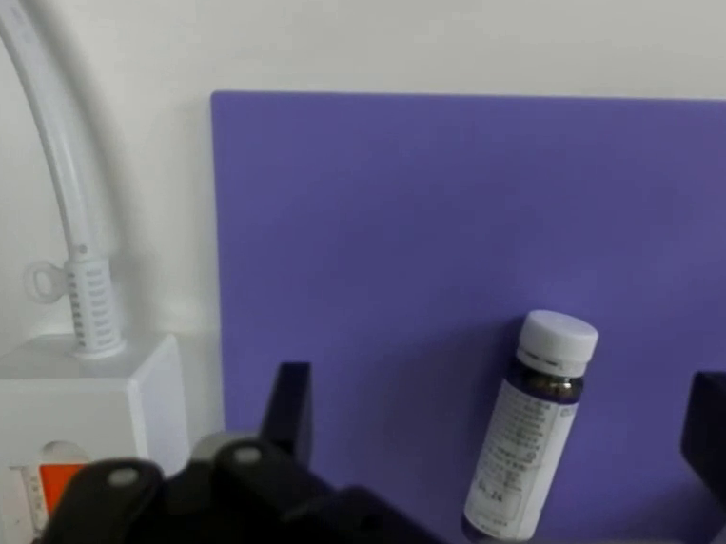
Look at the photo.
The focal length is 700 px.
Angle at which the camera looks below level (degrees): 75
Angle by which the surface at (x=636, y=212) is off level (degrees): 0
